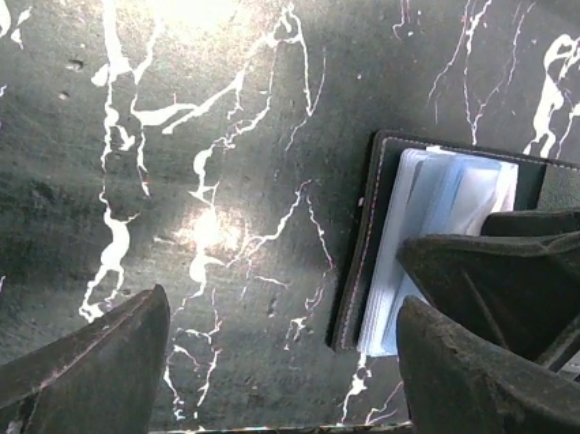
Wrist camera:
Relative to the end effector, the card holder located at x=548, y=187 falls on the right.
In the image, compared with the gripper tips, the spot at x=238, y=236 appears higher.
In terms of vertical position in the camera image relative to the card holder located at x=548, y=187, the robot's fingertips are further down.
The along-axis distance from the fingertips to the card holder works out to 0.12 metres.
